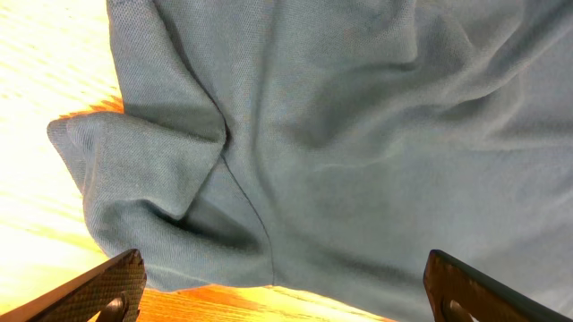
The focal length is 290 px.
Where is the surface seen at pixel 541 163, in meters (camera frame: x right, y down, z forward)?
(0.241, 0.001, 0.272)

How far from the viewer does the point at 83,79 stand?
6.67 inches

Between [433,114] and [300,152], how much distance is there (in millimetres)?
110

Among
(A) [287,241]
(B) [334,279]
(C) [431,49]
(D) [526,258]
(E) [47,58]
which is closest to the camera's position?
(E) [47,58]

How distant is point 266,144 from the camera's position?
0.684ft

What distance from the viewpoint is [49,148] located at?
7.13 inches

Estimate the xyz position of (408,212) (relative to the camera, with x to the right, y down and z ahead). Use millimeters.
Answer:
(110, 46, 263)

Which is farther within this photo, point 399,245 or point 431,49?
point 399,245

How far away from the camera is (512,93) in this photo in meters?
0.234

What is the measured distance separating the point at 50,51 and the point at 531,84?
34.1 cm

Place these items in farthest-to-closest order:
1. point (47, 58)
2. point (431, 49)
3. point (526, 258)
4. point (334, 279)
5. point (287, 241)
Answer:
point (526, 258), point (334, 279), point (287, 241), point (431, 49), point (47, 58)

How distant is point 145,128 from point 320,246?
17.0 centimetres

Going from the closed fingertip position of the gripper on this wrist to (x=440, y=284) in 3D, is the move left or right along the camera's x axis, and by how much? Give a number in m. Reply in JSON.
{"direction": "right", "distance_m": 0.047}

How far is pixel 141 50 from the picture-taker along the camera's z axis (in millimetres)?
169

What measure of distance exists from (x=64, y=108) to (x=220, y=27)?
4.20 inches

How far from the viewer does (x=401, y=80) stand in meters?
0.211

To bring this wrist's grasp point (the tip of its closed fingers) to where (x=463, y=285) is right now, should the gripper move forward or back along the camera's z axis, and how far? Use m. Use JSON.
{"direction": "back", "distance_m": 0.020}

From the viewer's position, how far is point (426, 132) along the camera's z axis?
233 millimetres

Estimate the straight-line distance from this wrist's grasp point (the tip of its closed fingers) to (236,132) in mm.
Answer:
123

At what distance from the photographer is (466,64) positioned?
21.6 centimetres

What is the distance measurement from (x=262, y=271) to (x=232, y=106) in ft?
0.488

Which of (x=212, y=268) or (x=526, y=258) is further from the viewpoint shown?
(x=526, y=258)

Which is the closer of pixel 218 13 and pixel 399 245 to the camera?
pixel 218 13

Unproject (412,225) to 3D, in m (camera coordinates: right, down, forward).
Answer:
(0.117, 0.060, 0.271)

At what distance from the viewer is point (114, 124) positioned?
6.83 inches

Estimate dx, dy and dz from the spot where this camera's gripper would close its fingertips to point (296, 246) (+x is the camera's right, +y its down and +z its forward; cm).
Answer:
(0.9, 4.0, 15.7)

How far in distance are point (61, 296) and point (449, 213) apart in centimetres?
29.4
